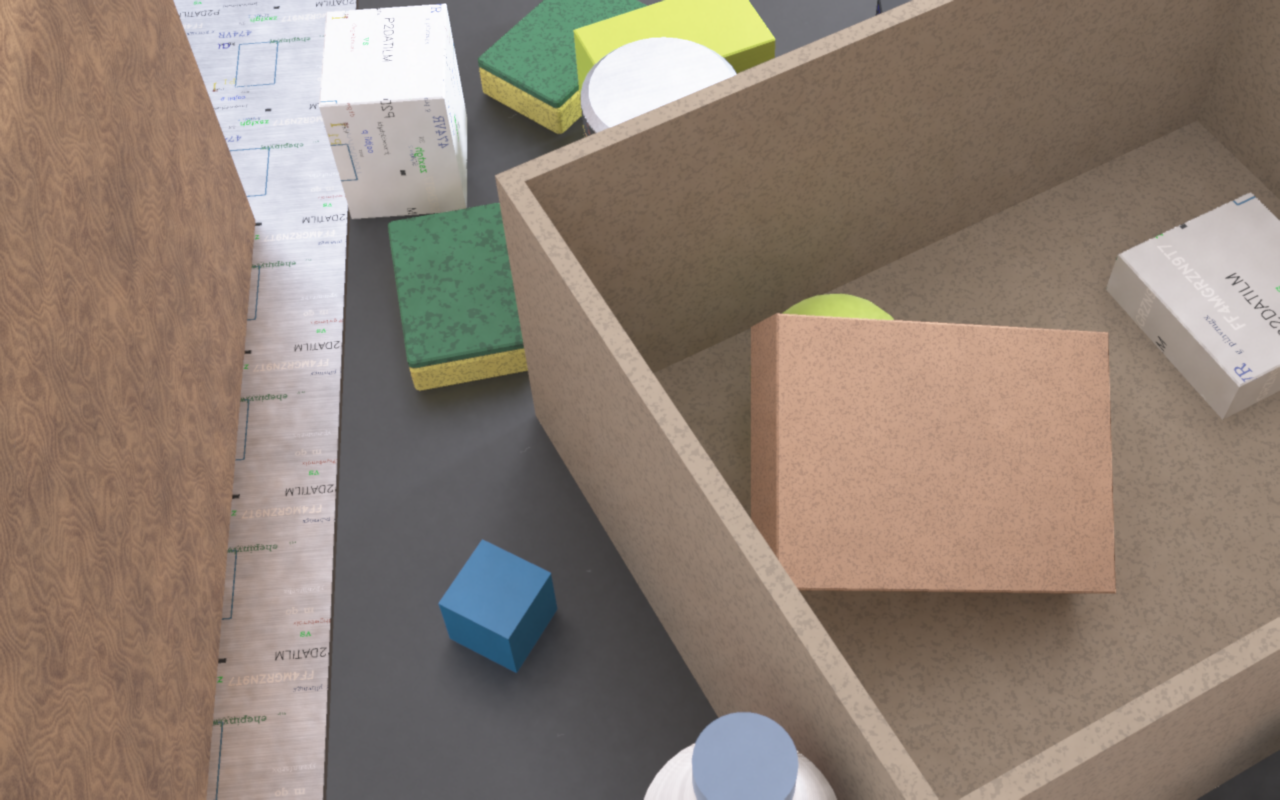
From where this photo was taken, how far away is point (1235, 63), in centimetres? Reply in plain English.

The image puts point (1235, 63) at a depth of 77.9 cm.

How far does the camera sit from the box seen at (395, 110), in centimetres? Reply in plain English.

Looking through the camera, the box seen at (395, 110) is about 74.8 cm away.

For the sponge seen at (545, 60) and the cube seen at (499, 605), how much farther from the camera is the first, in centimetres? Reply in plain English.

Measured from the camera, the sponge seen at (545, 60) sits behind the cube seen at (499, 605) by 19.0 cm.

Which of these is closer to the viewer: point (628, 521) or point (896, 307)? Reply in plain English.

Between point (628, 521) and point (896, 307), the one closer to the camera is point (628, 521).

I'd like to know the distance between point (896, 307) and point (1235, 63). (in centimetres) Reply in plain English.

Straight-line distance, point (896, 307) to point (1235, 63): 21.4 cm.

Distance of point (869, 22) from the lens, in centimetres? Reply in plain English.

The estimated depth of point (869, 22) from the camera is 63.8 cm.

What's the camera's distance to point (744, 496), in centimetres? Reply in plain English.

Looking through the camera, point (744, 496) is about 70.7 cm away.

